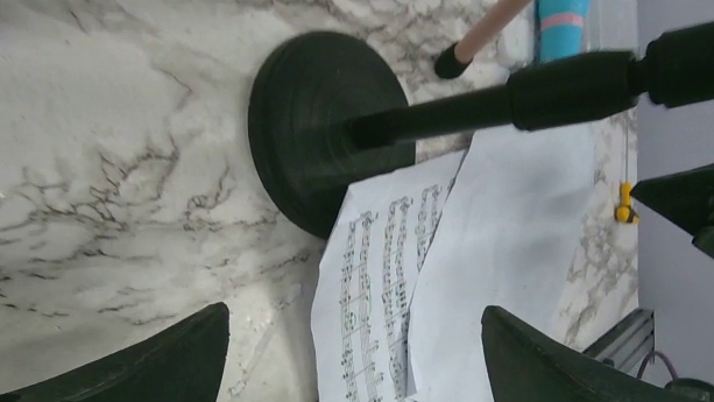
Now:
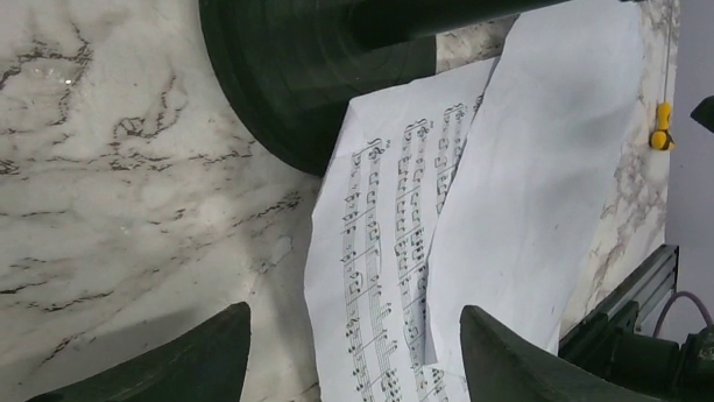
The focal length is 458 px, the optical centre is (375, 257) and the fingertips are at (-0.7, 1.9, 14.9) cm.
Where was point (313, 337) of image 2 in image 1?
[316, 361]
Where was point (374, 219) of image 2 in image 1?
[365, 272]
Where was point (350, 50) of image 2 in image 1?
[349, 150]
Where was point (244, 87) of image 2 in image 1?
[274, 175]
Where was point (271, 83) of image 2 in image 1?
[293, 172]
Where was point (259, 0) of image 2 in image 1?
[288, 118]
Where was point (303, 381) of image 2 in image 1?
[306, 398]
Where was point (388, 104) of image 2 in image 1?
[377, 187]
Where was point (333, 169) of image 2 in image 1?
[335, 233]
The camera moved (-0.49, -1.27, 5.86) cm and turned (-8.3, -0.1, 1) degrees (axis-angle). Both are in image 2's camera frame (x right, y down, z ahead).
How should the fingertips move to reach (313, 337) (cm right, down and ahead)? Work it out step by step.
Match in image 1: (316, 361)
Lens distortion: small
With the camera's turn undone = (316, 361) rotated by (8.3, 0.1, -1) degrees = (319, 294)
Disparity in y = 294 - 337 = -43 px
Pixels from centre = 294 - 257 = 37 px
Depth = (focal length × move down - pixels from centre × move ahead) / disparity = (458 × (-1.27) - 37 × 5.86) / (-43) = (-581.66 - 216.82) / (-43) = -798.48 / (-43) = 18.6 cm
Right of the camera = (x - centre x) × depth / focal length = (313 - 375) × 18.6 / 458 = -2.5 cm
Down from the camera = (y - centre y) × depth / focal length = (337 - 257) × 18.6 / 458 = 3.2 cm
From the fingertips = (right, down, depth) - fingertips = (-2.5, 3.2, 18.6) - (-0.7, 1.9, 14.9) = (-1.8, 1.3, 3.7) cm
Between the fingers? no
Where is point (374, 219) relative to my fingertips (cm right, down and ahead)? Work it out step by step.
Match in image 1: (365, 272)
Lens distortion: small, but there's too little parallax to triangulate reliably
Estimated depth ≈ 20.0 cm
Right of the camera = (x - centre x) × depth / focal length = (374 - 375) × 20.0 / 458 = 0.0 cm
Down from the camera = (y - centre y) × depth / focal length = (219 - 257) × 20.0 / 458 = -1.7 cm
From the fingertips = (right, down, depth) - fingertips = (0.0, -1.7, 20.0) - (-0.7, 1.9, 14.9) = (0.7, -3.6, 5.1) cm
Between the fingers? no
